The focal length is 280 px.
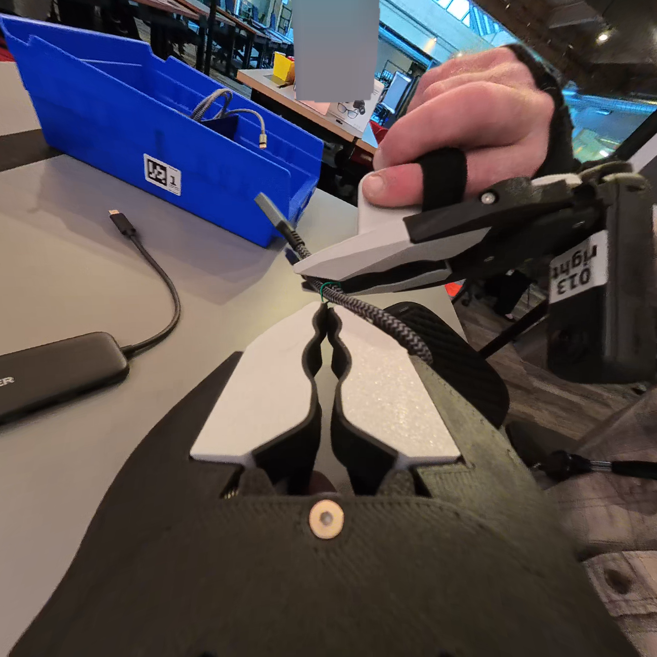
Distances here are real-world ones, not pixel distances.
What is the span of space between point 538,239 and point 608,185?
0.04 metres

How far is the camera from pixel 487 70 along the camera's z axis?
5.65 inches

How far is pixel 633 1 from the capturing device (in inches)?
106.76

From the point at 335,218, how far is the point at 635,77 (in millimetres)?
7374

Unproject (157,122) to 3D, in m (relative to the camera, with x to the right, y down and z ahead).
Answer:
(-0.168, -0.203, 0.272)

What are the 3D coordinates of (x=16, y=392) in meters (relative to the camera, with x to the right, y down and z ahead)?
(-0.170, 0.035, 0.150)

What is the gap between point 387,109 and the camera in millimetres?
3154

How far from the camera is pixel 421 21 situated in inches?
196.62

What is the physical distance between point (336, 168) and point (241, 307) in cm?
232.2

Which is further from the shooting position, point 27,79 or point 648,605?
point 27,79

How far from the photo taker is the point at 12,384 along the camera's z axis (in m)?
0.15

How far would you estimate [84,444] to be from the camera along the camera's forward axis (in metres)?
0.16

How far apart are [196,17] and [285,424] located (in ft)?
13.85

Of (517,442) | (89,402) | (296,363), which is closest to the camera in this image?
(296,363)

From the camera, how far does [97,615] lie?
0.04 meters

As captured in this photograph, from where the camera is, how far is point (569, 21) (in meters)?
4.35

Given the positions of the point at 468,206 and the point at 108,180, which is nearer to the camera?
the point at 468,206

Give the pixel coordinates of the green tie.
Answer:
(322, 293)
